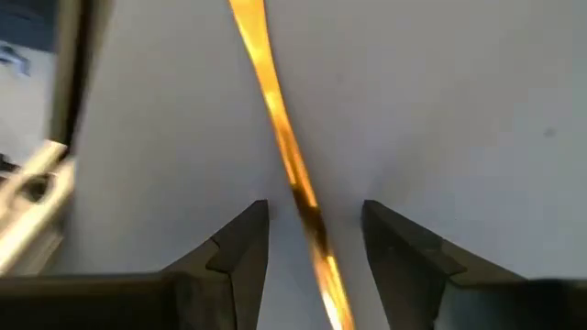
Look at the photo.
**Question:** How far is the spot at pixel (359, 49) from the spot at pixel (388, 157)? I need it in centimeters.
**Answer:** roughly 3.9cm

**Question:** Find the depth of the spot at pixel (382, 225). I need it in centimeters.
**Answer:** 8.5cm.

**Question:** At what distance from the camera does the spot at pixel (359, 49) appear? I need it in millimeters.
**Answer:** The spot at pixel (359, 49) sits about 102mm away.

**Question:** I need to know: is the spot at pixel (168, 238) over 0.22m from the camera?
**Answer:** No.

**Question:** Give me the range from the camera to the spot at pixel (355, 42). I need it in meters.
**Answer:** It's about 0.102m away.

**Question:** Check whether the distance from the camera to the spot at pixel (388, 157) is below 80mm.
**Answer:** No.

